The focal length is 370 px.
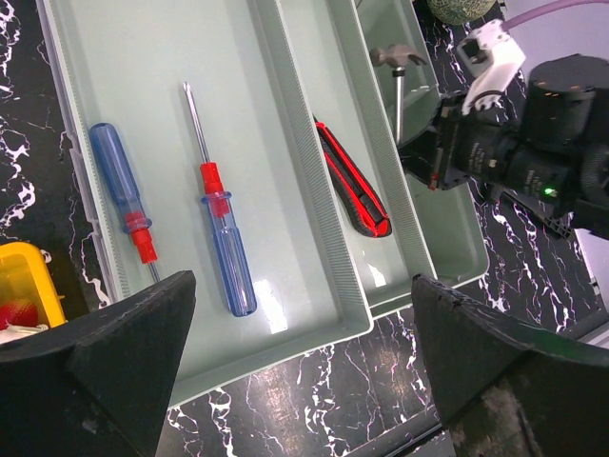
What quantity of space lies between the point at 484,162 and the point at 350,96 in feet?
0.546

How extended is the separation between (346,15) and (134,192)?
0.307 m

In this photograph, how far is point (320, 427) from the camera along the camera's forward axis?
1.635ft

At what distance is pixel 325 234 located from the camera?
31.4 cm

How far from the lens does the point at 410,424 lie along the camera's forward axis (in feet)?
1.791

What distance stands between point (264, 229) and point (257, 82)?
0.130 metres

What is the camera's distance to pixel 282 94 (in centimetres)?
32.7

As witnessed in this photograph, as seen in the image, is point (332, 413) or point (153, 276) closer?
point (153, 276)

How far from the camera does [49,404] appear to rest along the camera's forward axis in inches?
2.56

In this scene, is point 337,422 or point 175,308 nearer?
point 175,308

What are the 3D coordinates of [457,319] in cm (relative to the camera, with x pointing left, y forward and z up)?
(-4.3, 10.4, -2.5)

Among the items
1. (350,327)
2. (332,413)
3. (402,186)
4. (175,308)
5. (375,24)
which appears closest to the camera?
(175,308)

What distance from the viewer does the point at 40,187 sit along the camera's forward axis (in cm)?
42.3

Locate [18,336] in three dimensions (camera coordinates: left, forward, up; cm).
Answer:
(25.4, 32.4, -9.2)

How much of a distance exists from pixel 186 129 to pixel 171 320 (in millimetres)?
211

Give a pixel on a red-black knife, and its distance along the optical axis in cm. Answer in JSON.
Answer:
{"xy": [354, 181], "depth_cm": 40.1}

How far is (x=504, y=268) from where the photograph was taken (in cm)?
64.6

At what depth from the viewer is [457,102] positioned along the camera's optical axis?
1.211 feet
